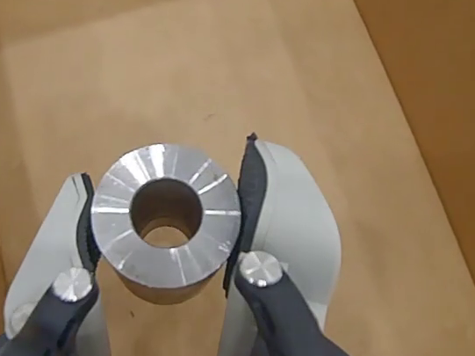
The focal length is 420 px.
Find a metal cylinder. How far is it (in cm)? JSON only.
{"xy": [166, 269], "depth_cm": 10.2}
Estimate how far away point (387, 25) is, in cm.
19.6
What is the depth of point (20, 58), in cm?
20.6
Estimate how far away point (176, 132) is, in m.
0.20
